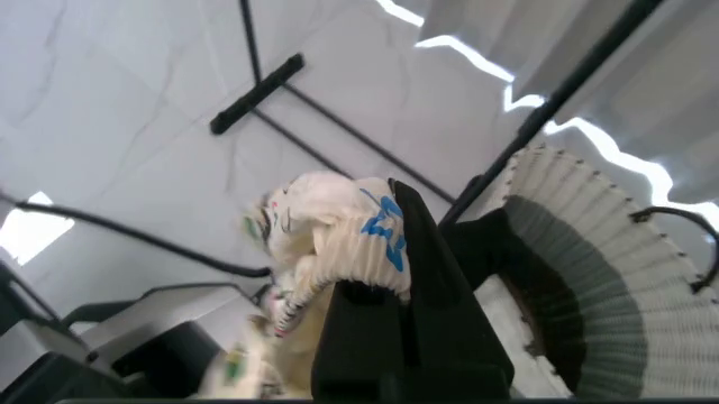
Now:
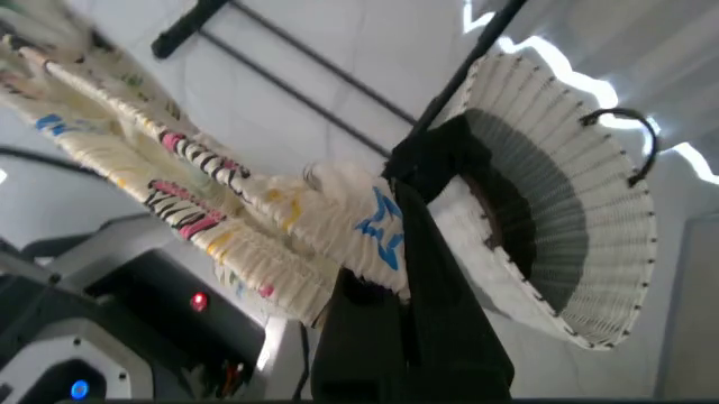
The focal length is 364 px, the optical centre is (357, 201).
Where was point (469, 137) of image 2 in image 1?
[508, 234]
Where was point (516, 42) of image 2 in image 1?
[559, 123]
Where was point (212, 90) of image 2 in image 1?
[260, 164]
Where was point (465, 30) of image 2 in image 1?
[506, 110]
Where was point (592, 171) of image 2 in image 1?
[647, 270]
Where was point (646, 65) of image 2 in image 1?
[703, 151]
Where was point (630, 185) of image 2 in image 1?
[694, 291]
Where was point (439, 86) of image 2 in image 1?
[479, 165]
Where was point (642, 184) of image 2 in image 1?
[708, 292]
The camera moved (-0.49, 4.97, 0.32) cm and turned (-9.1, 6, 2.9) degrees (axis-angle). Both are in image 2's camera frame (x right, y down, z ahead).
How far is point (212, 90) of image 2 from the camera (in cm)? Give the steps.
In image 1: (260, 164)
Lens distortion: small
With the camera's turn undone = (260, 164) rotated by (9.1, -6, -2.9) degrees = (211, 108)
Disparity in y = 108 - 90 = 18 px
Pixels from centre = 108 - 201 = -93 px
Depth = (focal length * move down - pixels from centre * move ahead) / disparity = (364 * 4.97 - (-93) * 0.32) / 18 = (1809.08 - (-29.76)) / 18 = 1838.84 / 18 = 102.2 cm
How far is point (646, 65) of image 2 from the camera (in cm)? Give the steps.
In image 1: (703, 151)
Lens distortion: small
With the camera's turn undone = (703, 151) rotated by (9.1, -6, -2.9) degrees = (643, 82)
Disparity in y = 82 - 65 = 17 px
Pixels from centre = 82 - 201 = -119 px
Depth = (focal length * move down - pixels from centre * move ahead) / disparity = (364 * 4.97 - (-119) * 0.32) / 17 = (1809.08 - (-38.08)) / 17 = 1847.16 / 17 = 108.7 cm
